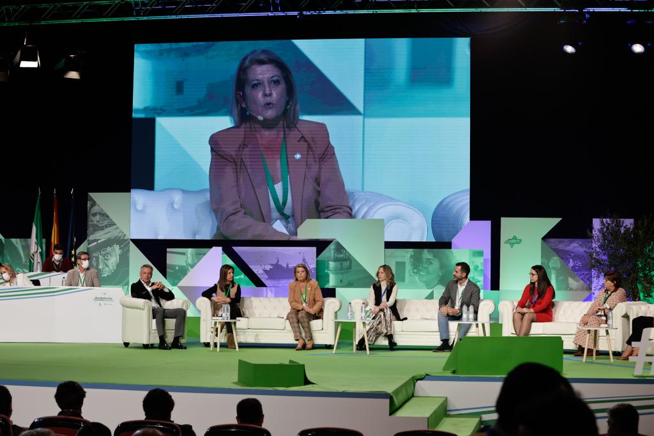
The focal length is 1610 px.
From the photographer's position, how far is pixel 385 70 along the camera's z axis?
21.6 metres

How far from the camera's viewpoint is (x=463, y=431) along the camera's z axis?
10.6 meters

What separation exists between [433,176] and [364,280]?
169 centimetres

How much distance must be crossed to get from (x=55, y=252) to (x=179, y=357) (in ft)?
19.1

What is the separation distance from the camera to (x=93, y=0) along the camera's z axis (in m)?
20.9

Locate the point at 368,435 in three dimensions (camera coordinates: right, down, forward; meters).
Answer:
(0.26, 1.34, 9.99)

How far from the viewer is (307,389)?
10.4m

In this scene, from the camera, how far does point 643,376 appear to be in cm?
1287

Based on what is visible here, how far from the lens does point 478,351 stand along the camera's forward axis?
12.7m

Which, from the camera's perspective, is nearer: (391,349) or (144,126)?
(391,349)

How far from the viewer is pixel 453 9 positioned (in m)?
20.1

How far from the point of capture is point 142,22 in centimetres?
2294

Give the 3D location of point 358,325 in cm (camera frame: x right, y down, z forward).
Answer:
(36, 123, 1862)

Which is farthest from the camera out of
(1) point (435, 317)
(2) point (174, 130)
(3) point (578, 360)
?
(2) point (174, 130)

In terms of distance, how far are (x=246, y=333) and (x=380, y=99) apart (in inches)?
179

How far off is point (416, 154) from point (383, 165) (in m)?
0.47

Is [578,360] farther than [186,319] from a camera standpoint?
No

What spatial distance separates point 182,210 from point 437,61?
406 cm

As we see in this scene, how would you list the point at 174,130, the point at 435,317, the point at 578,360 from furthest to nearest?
1. the point at 174,130
2. the point at 435,317
3. the point at 578,360

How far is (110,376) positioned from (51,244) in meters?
10.8

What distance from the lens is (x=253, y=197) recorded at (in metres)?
21.9

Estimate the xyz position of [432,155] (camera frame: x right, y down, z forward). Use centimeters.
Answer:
(140, -83, 2133)

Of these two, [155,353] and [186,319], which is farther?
[186,319]
